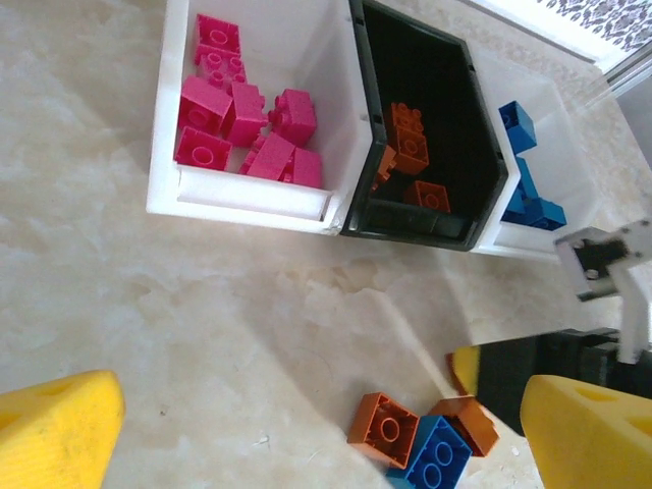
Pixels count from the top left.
(1) Estimate the distance that separates the loose blue brick at 434,464 and the loose orange brick at 382,428.
Solution: 0.043 m
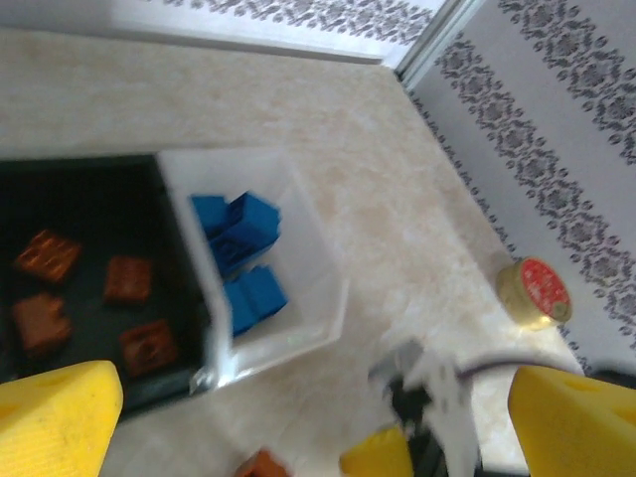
(2) Estimate the distance that separates point 259,116 and the tin at 537,291.
Solution: 0.428 m
